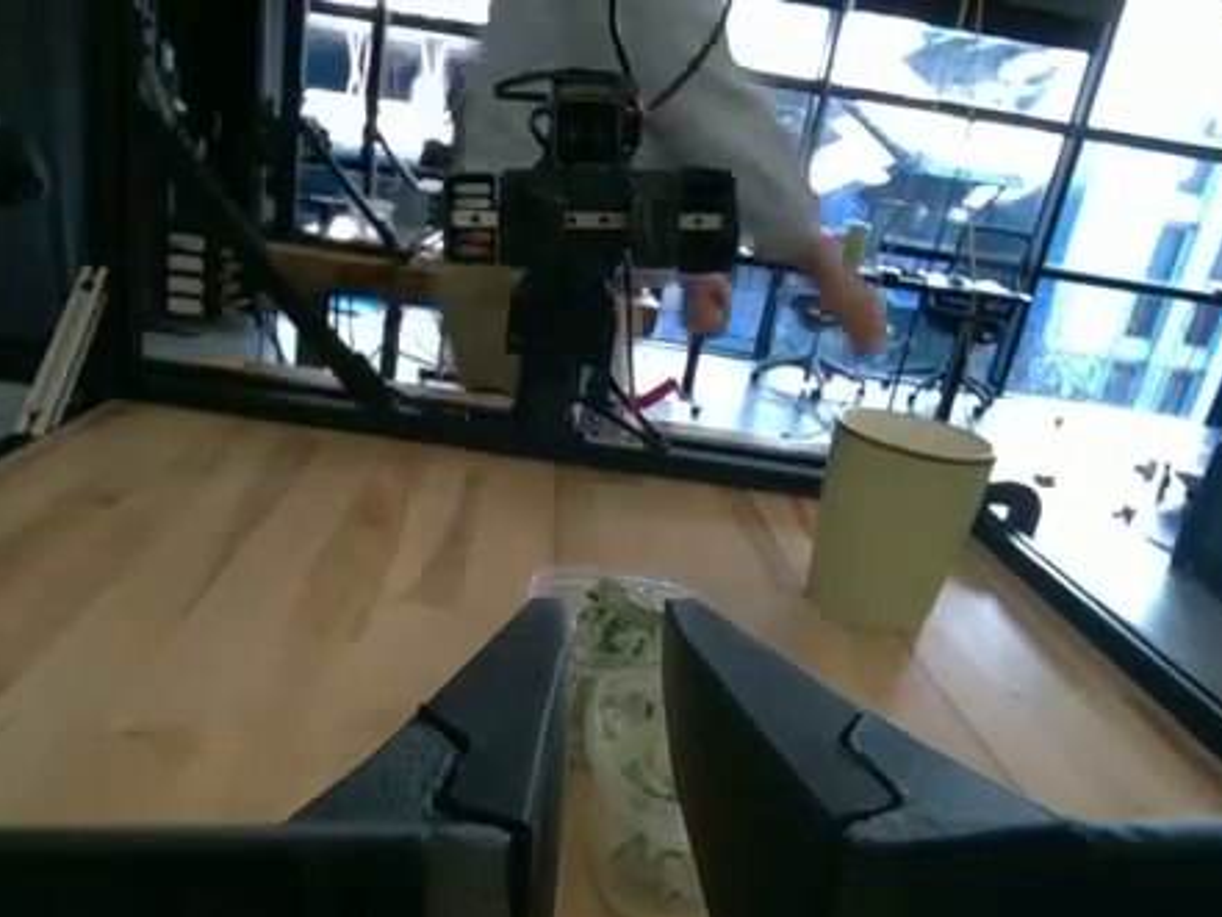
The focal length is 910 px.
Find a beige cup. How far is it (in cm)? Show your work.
Location: (907, 466)
Endpoints: (868, 631), (921, 419)
Size in the image = √((921 − 868)² + (631 − 419)²) = 219 px
True size ≈ 13.3 cm
Distance = focal length × true size / size in the image = 910 × 13.3 / 219 = 55.3 cm
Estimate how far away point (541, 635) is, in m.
0.093
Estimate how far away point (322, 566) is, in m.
0.521
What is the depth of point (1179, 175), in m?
4.110
